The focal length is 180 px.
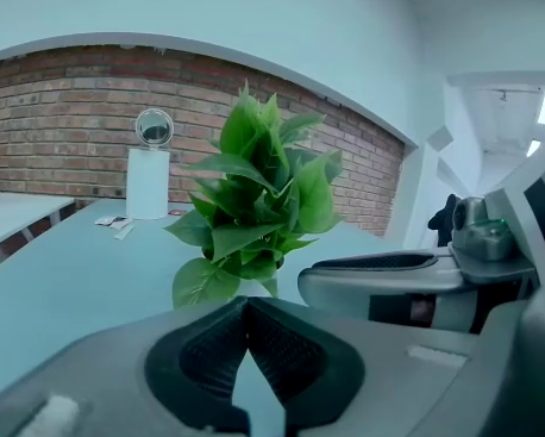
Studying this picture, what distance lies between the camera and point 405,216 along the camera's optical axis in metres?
1.41

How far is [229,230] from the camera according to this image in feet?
0.48

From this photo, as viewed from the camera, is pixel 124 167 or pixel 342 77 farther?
pixel 342 77

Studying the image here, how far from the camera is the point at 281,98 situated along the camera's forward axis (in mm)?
780

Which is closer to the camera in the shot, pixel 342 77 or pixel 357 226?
pixel 342 77

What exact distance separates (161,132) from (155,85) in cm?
26.9

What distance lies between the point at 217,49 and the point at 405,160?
1626 mm

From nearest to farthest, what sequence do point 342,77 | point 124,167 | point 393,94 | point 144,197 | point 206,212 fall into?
point 206,212 → point 144,197 → point 124,167 → point 342,77 → point 393,94

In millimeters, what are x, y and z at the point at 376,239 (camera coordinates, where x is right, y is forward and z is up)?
(441, 726, -91)

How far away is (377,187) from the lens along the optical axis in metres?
1.31

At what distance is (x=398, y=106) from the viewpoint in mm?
1019

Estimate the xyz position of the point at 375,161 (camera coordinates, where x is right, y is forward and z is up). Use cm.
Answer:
(75.9, 122.1, 40.5)

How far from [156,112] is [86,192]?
0.47 m

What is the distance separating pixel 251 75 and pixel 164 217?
723 mm

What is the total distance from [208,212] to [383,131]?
4.926 ft

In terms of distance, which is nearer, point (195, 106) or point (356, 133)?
point (195, 106)

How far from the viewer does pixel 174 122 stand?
60.4 centimetres

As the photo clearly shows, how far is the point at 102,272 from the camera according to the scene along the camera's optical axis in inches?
8.48

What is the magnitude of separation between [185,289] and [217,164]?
10.5cm

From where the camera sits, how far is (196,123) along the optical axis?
2.127 ft

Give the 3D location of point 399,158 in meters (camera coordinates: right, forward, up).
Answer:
(1.086, 1.361, 0.486)

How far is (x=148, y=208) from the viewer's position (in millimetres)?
454

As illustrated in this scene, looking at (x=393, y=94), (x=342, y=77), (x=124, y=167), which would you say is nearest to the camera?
(x=124, y=167)
